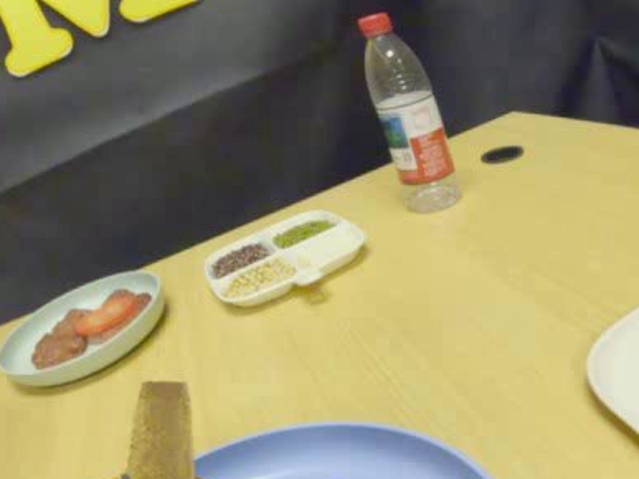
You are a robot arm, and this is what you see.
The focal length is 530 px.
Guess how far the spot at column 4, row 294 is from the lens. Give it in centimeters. roughly 77.1 centimeters
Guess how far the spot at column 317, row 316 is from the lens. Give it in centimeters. roughly 46.5 centimeters
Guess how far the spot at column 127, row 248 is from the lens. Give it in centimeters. roughly 82.5 centimeters
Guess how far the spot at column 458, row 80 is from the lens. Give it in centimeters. roughly 93.4 centimeters
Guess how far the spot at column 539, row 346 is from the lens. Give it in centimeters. roughly 33.4 centimeters
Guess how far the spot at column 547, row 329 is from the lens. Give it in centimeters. roughly 34.8 centimeters
